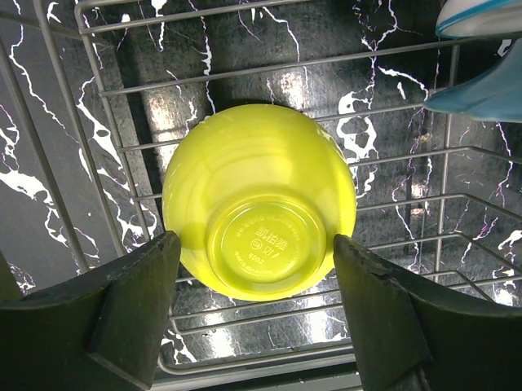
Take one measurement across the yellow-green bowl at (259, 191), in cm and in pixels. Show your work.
True size ≈ 9.5 cm
Edge pixels: (218, 113), (300, 291)
Size in pixels = √((300 − 218)² + (291 − 113)²) = 196 px
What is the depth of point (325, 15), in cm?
18.0
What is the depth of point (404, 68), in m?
0.193
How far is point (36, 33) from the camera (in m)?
0.173
